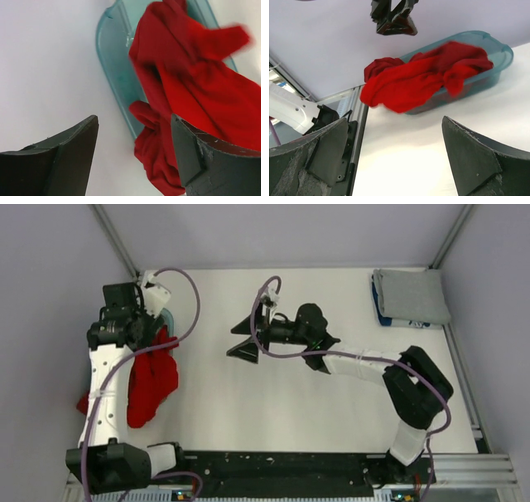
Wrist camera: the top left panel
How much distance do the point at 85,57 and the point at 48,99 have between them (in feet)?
0.43

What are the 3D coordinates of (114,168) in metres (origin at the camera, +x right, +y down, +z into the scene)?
(-0.044, 0.165, 0.374)

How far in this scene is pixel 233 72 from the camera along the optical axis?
21.4 centimetres

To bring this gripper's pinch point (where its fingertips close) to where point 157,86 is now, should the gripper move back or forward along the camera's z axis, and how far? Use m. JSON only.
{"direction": "forward", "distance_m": 0.100}

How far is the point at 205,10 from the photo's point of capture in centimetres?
29.7

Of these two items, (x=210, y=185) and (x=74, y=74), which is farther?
(x=74, y=74)

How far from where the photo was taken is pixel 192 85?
22.9 cm

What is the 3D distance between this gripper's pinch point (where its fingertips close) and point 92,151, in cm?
4.6

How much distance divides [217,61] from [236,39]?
0.03m

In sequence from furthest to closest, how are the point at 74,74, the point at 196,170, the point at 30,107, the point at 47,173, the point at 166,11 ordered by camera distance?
the point at 74,74 > the point at 30,107 > the point at 166,11 > the point at 196,170 > the point at 47,173

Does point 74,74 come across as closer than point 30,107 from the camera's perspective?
No

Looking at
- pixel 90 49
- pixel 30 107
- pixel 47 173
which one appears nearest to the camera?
pixel 47 173

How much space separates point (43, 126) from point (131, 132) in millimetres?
198

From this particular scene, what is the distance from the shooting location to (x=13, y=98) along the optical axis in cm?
25.3

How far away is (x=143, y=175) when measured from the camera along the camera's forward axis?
0.44 meters

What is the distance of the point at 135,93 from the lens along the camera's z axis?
0.43 m

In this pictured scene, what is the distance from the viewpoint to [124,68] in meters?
0.41

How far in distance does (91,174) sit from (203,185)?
0.994 ft

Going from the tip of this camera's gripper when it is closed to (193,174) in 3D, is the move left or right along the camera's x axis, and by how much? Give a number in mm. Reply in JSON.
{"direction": "right", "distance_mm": 34}

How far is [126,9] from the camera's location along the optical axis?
1.295ft

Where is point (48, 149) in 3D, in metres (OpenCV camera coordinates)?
(-0.037, 0.022, 0.069)

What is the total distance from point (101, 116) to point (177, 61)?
22.4 cm

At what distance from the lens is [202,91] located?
0.22 meters

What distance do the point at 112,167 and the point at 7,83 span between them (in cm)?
26.8

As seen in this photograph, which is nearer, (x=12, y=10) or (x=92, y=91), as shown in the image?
(x=12, y=10)

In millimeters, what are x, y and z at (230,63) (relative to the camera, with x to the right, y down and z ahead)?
(184, -65, 295)

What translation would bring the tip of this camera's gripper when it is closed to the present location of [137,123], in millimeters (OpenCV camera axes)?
(11, 45, 255)
